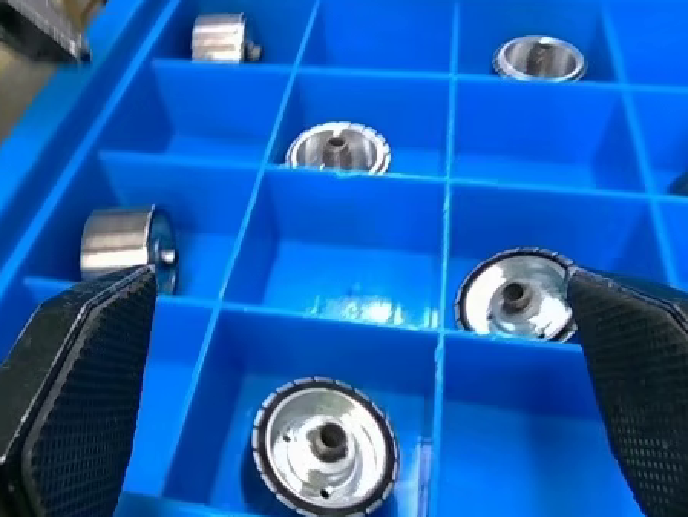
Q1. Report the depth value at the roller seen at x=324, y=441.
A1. Around 5.6 in

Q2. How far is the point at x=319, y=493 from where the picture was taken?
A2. Around 5.4 in

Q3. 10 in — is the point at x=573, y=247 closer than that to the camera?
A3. Yep

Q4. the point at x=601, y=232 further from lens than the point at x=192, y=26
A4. Nope

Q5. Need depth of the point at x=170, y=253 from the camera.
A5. Around 7.3 in

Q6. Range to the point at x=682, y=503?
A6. Around 3.0 in

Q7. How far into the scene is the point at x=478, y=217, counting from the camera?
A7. Around 7.0 in

